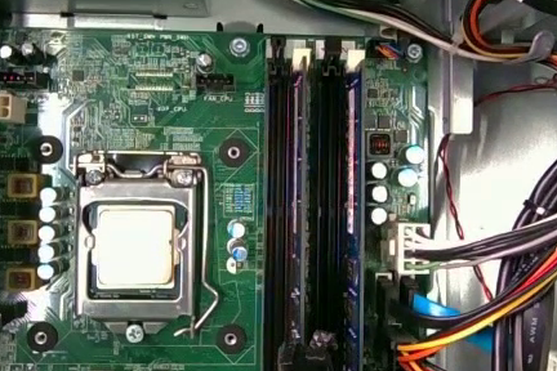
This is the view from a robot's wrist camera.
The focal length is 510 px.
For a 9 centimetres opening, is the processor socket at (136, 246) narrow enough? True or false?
true
